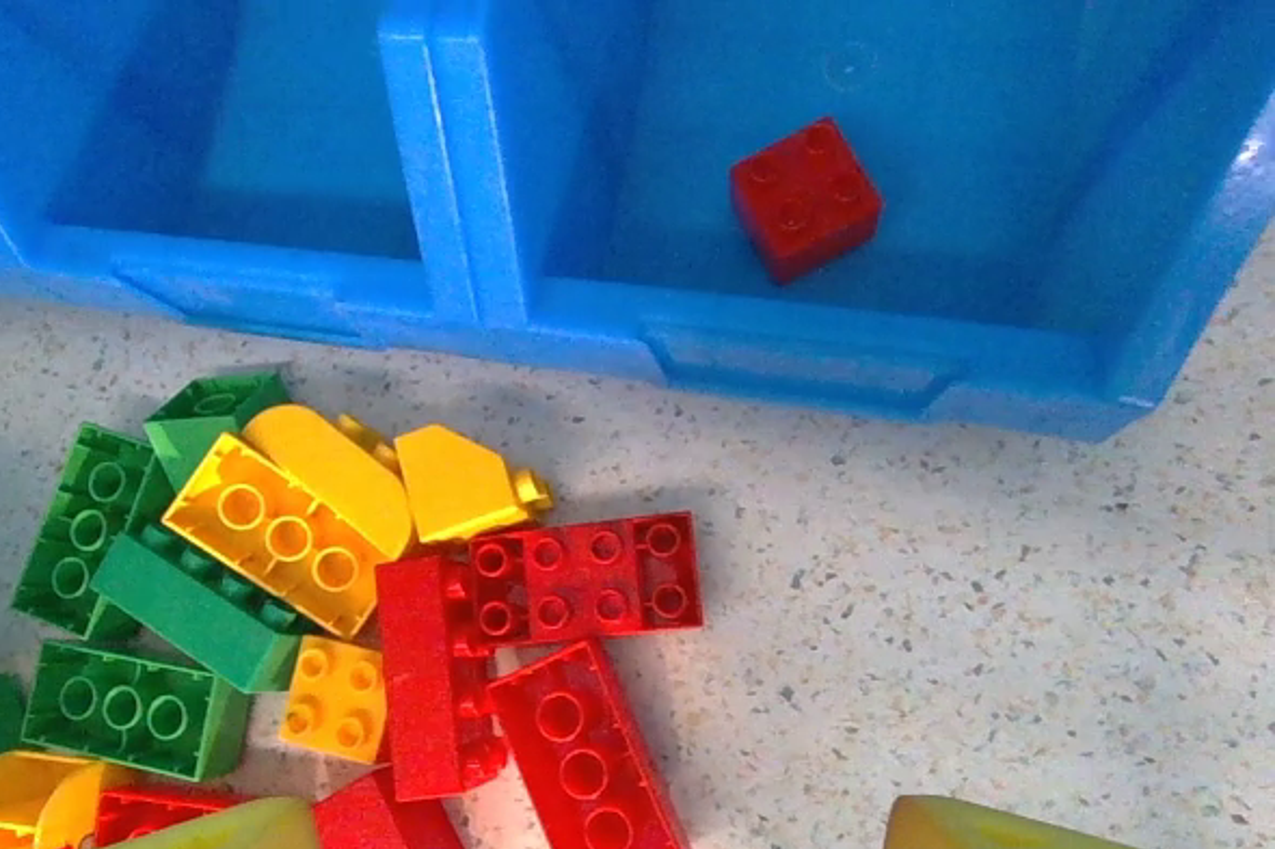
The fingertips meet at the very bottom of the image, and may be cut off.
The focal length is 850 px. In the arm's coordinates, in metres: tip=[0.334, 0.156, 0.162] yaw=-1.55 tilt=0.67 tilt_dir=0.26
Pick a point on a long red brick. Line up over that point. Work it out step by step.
Long red brick: pixel (588, 772)
Going straight down, the gripper lands at: (697, 749)
Gap right in the image ~ -0.027 m
Gap up in the image ~ -0.004 m
Image right, in the arm's axes = (cos(yaw), sin(yaw)) = (cos(-1.55), sin(-1.55)) = (0.021, -1.000)
Image up, in the arm's axes = (-sin(yaw), cos(yaw)) = (1.000, 0.021)
Move = gap right * image right + gap up * image up = -0.027 * (0.021, -1.000) + (-0.004) * (1.000, 0.021) = (-0.005, 0.027) m
Goal = tip + move = (0.334, 0.156) + (-0.005, 0.027) = (0.329, 0.183) m
Distance to move = sqrt((-0.005)**2 + 0.027**2) = 0.027 m
Already lined up (within 0.02 m)? 0.027 >= 0.02, so no
